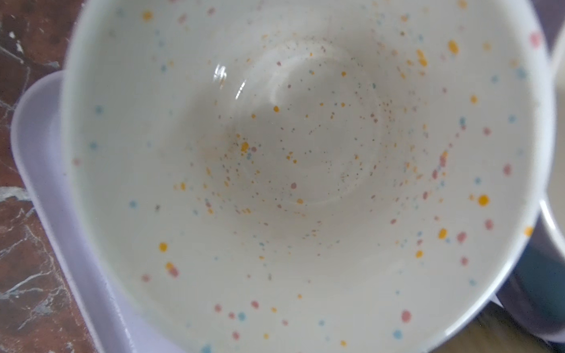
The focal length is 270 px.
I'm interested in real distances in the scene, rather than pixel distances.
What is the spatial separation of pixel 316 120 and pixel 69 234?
0.463 feet

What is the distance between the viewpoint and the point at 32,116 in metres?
0.141

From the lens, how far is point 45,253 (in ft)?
0.563

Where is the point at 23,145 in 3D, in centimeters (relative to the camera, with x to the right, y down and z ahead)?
(-12.1, -1.4, 14.3)

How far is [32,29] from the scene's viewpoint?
0.144m

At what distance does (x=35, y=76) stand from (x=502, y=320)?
0.785ft

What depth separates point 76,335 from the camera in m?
0.183

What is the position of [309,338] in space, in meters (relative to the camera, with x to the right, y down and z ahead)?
(0.007, 0.036, 0.065)

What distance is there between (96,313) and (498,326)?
0.649 ft

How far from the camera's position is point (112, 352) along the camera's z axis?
17.0 cm

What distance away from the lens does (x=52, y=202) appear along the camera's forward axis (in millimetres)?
153

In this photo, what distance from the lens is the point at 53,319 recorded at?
7.15 inches

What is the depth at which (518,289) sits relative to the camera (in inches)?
4.09

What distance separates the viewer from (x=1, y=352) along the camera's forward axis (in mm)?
189

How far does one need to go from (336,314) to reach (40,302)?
19.3cm

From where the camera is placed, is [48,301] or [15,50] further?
[48,301]

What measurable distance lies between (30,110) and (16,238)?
75 millimetres

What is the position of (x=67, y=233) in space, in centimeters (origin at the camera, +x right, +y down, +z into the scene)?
(-11.0, 2.8, 15.7)

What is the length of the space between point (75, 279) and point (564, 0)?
8.41 inches
